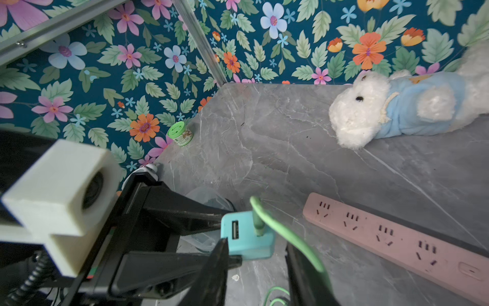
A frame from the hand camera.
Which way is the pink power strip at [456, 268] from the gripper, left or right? right
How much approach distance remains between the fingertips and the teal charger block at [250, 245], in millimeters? 11 millimeters
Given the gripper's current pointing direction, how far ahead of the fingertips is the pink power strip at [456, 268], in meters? 0.056 meters
